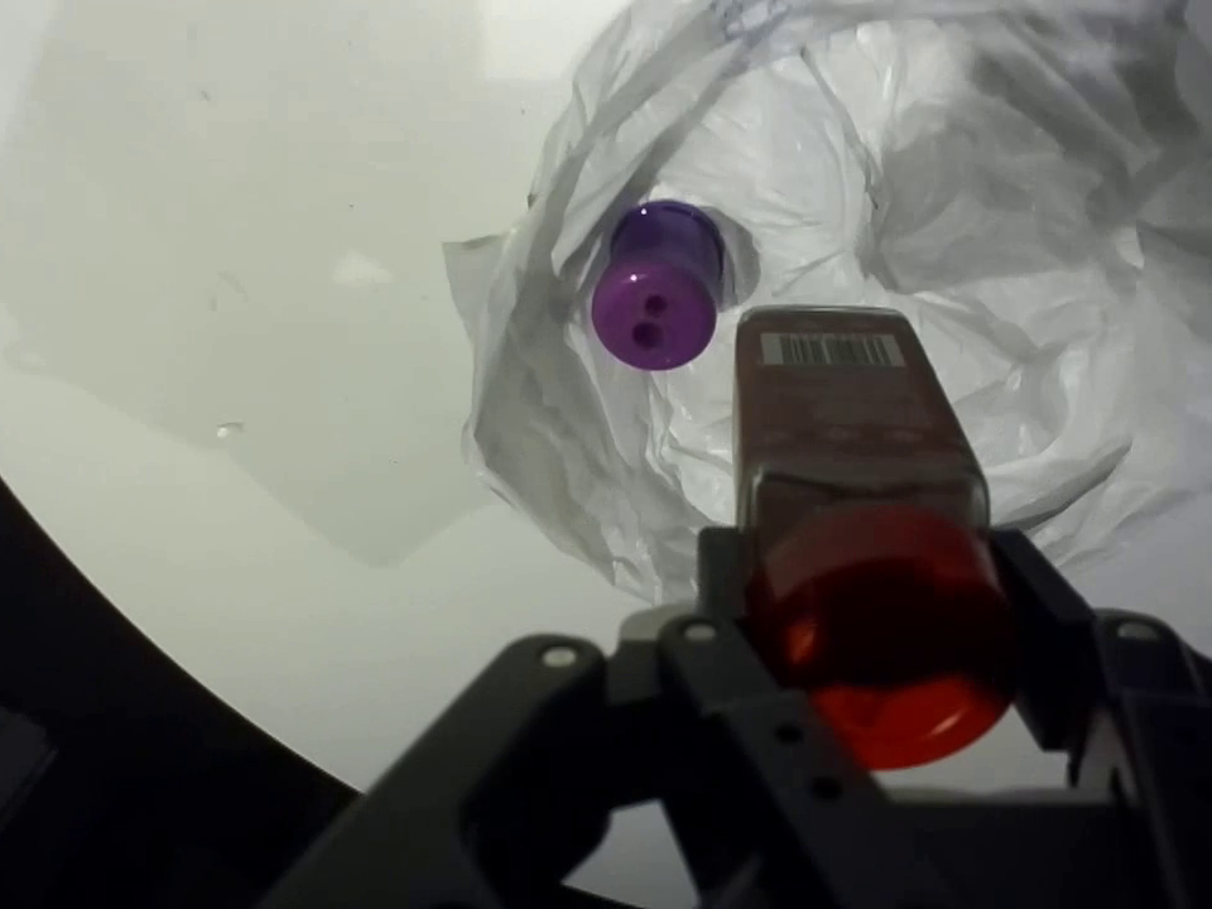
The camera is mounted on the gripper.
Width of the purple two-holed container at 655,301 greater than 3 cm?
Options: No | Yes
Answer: Yes
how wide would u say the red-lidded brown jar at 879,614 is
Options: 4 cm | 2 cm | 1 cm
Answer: 4 cm
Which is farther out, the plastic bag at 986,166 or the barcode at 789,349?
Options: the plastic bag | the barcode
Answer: the plastic bag
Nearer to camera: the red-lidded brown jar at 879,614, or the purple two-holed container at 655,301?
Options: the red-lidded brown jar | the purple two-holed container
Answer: the red-lidded brown jar
